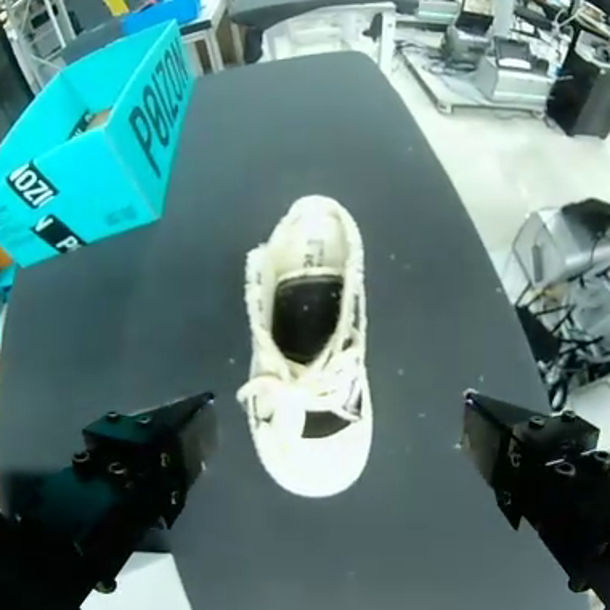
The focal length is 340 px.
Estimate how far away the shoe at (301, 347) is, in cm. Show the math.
Physical size ~ 7.6 cm
Endpoints: (253, 350), (365, 344)
Size in the image = sqrt((365 - 253)**2 + (350 - 344)**2) = 112 px
Depth = focal length * physical size / size in the image = 340 * 7.6 / 112 = 23.1 cm
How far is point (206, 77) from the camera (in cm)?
56.6
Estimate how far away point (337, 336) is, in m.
0.220
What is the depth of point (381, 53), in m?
1.160
